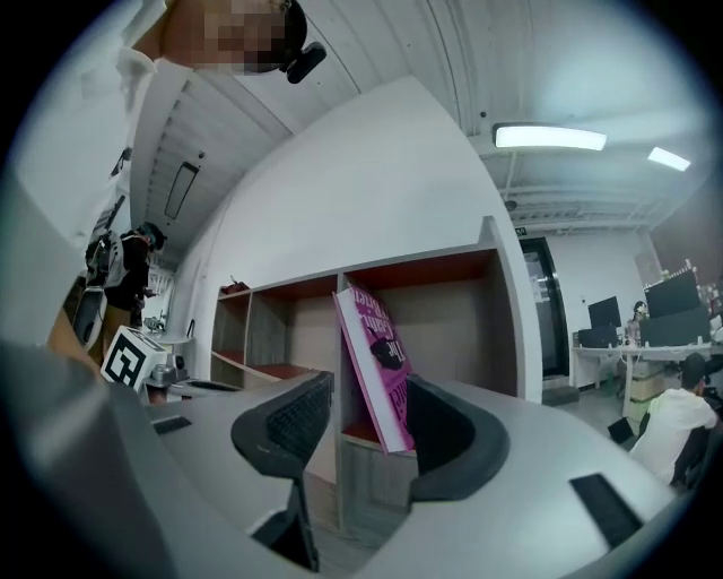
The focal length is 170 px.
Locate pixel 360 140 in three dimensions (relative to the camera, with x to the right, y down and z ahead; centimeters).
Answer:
(-1.6, -68.6, 63.7)

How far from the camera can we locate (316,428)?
0.087 m

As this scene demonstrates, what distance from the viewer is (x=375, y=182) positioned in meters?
0.512

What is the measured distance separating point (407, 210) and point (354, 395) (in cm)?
44.8

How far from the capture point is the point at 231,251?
960 mm

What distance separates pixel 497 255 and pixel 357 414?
1.132 feet

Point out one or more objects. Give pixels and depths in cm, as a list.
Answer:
- divider [340,340]: 26.5 cm
- book [379,365]: 21.1 cm

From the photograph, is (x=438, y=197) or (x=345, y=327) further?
(x=438, y=197)

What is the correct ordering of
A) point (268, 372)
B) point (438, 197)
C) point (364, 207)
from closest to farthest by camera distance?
point (268, 372), point (438, 197), point (364, 207)

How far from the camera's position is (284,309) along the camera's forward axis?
0.522 m

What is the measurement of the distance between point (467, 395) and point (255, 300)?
1.693ft

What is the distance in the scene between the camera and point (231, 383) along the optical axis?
0.546 m

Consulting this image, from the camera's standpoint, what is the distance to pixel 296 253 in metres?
0.591

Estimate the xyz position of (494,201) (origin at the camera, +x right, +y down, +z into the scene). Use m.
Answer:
(0.316, -0.215, 0.329)

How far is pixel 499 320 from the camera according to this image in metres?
0.216

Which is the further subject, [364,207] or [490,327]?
[364,207]

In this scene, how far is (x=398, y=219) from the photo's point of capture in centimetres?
43.6

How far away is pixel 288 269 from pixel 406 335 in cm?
46.8
